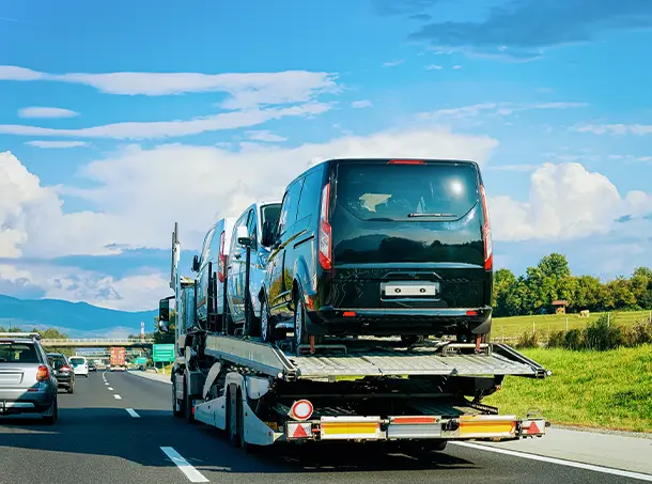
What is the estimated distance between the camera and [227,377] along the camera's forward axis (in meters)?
14.0

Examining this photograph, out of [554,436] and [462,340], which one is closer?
[462,340]

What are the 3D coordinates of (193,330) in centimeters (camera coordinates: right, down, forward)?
(-257, 173, 2066)

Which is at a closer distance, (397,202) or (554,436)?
(397,202)

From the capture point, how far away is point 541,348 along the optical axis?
120ft

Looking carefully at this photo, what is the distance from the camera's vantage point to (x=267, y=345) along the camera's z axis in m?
11.4

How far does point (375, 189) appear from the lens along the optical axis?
11234 millimetres

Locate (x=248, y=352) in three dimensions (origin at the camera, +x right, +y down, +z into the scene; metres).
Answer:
(-0.92, 1.30, 12.56)

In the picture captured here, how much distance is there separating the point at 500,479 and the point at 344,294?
95.6 inches

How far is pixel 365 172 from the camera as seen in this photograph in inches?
442

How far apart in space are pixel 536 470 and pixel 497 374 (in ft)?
3.44

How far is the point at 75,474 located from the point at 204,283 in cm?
936

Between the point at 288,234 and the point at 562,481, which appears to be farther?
the point at 288,234

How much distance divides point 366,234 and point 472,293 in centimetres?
131

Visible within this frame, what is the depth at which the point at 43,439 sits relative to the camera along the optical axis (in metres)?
15.3

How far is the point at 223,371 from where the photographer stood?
615 inches

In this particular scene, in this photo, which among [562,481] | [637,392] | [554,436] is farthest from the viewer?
[637,392]

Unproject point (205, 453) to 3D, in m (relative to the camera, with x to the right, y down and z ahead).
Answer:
(-1.48, 2.60, 13.04)

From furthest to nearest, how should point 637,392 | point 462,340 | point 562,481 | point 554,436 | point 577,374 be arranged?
1. point 577,374
2. point 637,392
3. point 554,436
4. point 462,340
5. point 562,481

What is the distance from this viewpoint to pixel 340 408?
38.7ft

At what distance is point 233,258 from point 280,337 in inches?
140

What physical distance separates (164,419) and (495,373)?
37.7 feet

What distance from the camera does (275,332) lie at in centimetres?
1355
